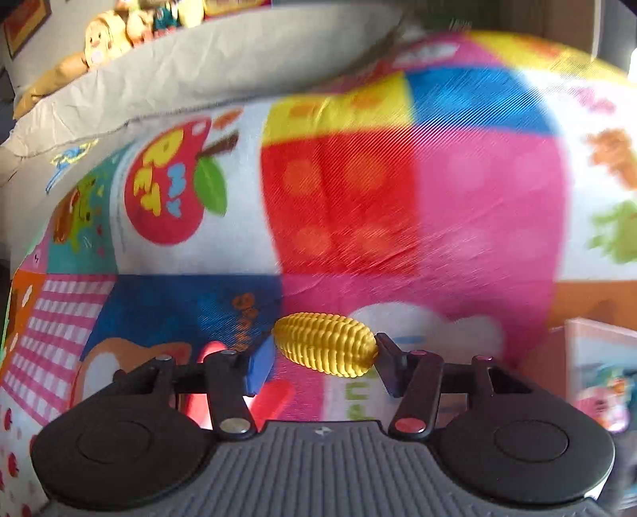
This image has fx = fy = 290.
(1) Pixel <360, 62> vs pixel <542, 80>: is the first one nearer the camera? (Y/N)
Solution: N
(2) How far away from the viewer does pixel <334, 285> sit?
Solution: 216 mm
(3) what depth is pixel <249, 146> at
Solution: 197 mm
